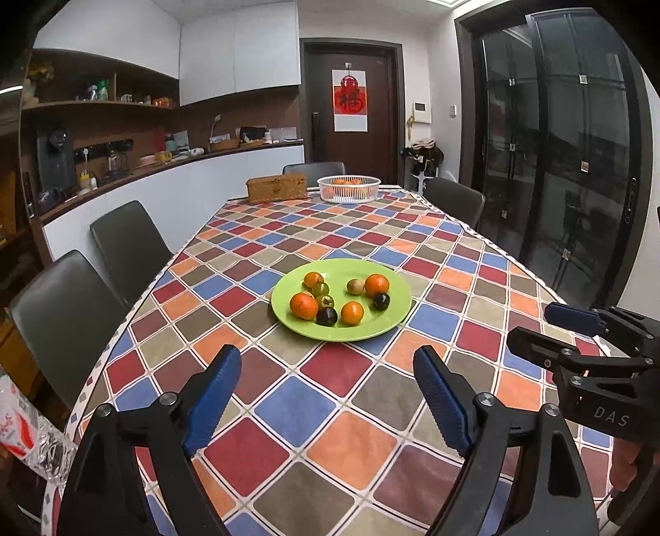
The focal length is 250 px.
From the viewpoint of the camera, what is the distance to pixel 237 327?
36.2 centimetres

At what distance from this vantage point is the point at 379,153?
90.80 inches

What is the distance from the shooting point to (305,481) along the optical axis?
17.5cm

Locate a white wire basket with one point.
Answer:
[349, 189]

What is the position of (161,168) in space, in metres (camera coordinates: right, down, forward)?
(-1.008, -0.681, 1.186)

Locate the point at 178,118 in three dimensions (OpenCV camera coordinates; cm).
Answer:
(-136.9, -149.5, 168.6)

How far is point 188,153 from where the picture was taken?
1739mm

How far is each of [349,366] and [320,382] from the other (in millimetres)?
42

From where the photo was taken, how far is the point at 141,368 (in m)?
0.281

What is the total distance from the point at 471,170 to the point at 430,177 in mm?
442

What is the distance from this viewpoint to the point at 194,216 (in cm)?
169.4

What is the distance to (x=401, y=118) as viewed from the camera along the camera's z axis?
1971mm

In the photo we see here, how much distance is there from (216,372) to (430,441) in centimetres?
21.9

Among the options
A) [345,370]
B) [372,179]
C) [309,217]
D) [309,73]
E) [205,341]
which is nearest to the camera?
[345,370]

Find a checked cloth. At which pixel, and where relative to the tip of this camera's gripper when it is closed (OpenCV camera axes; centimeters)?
(330, 412), offset (0.4, 10.4, 11.0)

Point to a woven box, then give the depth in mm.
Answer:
[276, 188], 987 mm

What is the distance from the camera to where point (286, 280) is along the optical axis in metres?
0.436

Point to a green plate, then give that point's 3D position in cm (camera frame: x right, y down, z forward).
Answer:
(388, 326), at (8.0, 6.0, 32.5)

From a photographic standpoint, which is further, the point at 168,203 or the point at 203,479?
the point at 168,203

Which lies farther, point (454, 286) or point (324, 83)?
point (324, 83)

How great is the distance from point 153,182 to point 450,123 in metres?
2.255
